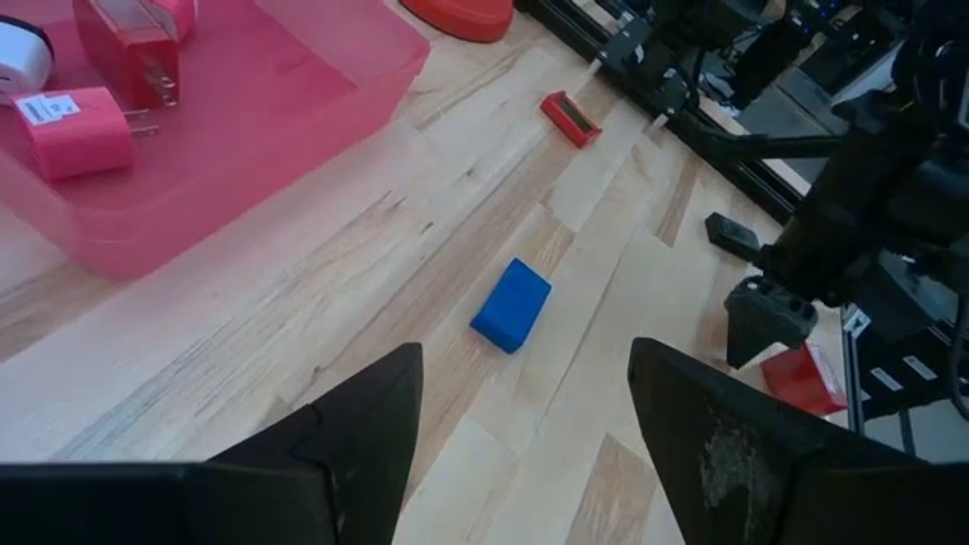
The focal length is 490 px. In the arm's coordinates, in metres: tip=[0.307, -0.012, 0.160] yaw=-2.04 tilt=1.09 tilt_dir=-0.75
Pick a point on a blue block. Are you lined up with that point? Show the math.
Blue block: at (503, 323)
Spot straight below the gripper: (339, 522)
Gap right in the image ≈ 0.078 m
Gap up in the image ≈ 0.123 m
Image right, in the arm's axes = (cos(yaw), sin(yaw)) = (cos(-2.04), sin(-2.04)) = (-0.452, -0.892)
Image up, in the arm's axes = (-sin(yaw), cos(yaw)) = (0.892, -0.452)
Move = gap right * image right + gap up * image up = 0.078 * (-0.452, -0.892) + 0.123 * (0.892, -0.452) = (0.074, -0.125) m
Goal = tip + move = (0.307, -0.012) + (0.074, -0.125) = (0.381, -0.137) m
Length of the move = sqrt(0.074^2 + (-0.125)^2) = 0.145 m
Lined up (within 0.02 m)? 0.145 >= 0.02, so no
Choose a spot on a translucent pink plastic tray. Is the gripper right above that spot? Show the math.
Translucent pink plastic tray: at (300, 67)
Spot straight below the gripper: (339, 522)
Gap right in the image ≈ -0.095 m
Gap up in the image ≈ 0.313 m
Image right, in the arm's axes = (cos(yaw), sin(yaw)) = (cos(-2.04), sin(-2.04)) = (-0.452, -0.892)
Image up, in the arm's axes = (-sin(yaw), cos(yaw)) = (0.892, -0.452)
Move = gap right * image right + gap up * image up = -0.095 * (-0.452, -0.892) + 0.313 * (0.892, -0.452) = (0.322, -0.057) m
Goal = tip + move = (0.307, -0.012) + (0.322, -0.057) = (0.629, -0.069) m
Length of the move = sqrt(0.322^2 + (-0.057)^2) = 0.327 m
Lined up (within 0.02 m)? 0.327 >= 0.02, so no
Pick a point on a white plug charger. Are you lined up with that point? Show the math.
White plug charger: at (24, 43)
Spot straight below the gripper: (339, 522)
Gap right in the image ≈ -0.211 m
Gap up in the image ≈ 0.198 m
Image right, in the arm's axes = (cos(yaw), sin(yaw)) = (cos(-2.04), sin(-2.04)) = (-0.452, -0.892)
Image up, in the arm's axes = (-sin(yaw), cos(yaw)) = (0.892, -0.452)
Move = gap right * image right + gap up * image up = -0.211 * (-0.452, -0.892) + 0.198 * (0.892, -0.452) = (0.272, 0.099) m
Goal = tip + move = (0.307, -0.012) + (0.272, 0.099) = (0.579, 0.087) m
Length of the move = sqrt(0.272^2 + 0.099^2) = 0.289 m
Lined up (within 0.02 m)? 0.289 >= 0.02, so no
